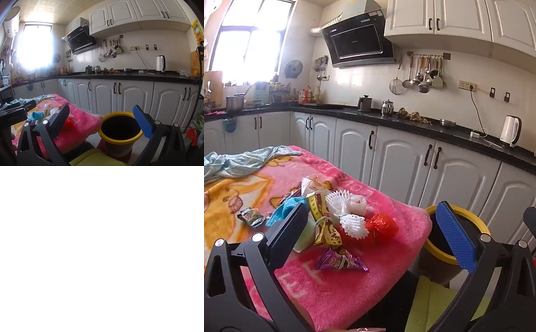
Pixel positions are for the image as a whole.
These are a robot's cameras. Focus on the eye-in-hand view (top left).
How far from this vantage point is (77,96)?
1376 millimetres

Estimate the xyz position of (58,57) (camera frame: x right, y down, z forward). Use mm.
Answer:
(-1437, -869, 2225)

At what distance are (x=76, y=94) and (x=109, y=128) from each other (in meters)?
1.02

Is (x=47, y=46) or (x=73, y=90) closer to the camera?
(x=73, y=90)

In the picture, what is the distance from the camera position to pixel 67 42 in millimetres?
1781

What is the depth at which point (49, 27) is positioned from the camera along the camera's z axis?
1.78 meters

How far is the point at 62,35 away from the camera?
224.3 centimetres

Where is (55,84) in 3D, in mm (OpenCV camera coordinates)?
(-1178, 6, 1771)

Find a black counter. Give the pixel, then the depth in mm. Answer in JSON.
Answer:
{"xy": [127, 75], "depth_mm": 746}

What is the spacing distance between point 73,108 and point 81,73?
55.86 inches

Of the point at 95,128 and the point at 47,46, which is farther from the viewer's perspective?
the point at 47,46

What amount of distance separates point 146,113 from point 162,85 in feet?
1.10

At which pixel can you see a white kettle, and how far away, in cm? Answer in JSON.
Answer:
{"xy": [161, 64], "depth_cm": 78.2}

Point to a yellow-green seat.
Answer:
[97, 158]

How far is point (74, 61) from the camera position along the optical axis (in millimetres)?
2143

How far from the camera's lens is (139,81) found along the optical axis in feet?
2.29

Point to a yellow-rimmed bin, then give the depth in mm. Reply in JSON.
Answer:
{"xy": [120, 132], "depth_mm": 521}

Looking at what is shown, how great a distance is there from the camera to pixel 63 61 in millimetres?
2385

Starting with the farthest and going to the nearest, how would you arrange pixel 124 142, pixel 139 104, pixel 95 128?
pixel 139 104 > pixel 95 128 > pixel 124 142

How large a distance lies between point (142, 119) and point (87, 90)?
1.11 meters

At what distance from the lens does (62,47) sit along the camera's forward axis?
232.2 centimetres
